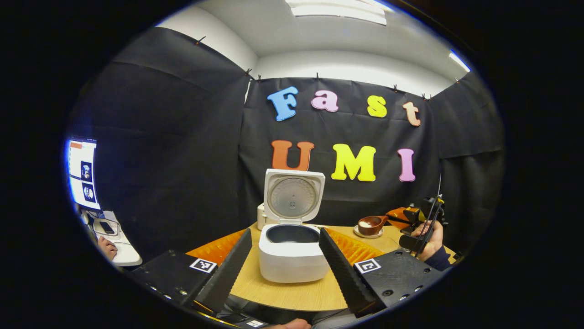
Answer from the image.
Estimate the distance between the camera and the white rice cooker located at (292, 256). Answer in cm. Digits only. 28.6
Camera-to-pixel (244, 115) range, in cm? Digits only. 103.9
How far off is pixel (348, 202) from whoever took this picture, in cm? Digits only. 91.4
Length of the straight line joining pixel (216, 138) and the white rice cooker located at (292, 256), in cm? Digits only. 83.8
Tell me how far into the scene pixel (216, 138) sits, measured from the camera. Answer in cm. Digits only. 81.6
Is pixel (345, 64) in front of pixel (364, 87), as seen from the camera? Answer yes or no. No
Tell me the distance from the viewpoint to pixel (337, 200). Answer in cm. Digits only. 92.7
